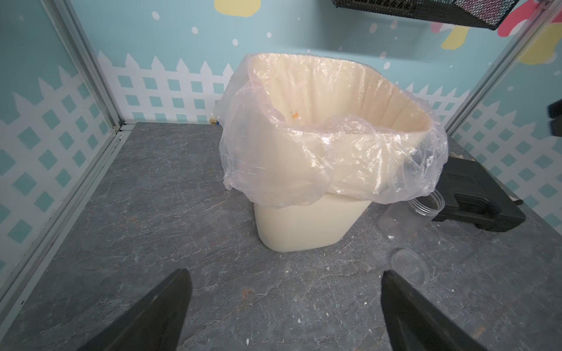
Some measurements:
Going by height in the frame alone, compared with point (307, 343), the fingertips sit higher.
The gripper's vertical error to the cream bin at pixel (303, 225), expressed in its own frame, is 4.3 inches down.
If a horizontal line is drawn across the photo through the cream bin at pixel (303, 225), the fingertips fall below it.
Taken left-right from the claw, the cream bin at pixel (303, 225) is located 1.2 inches to the right.
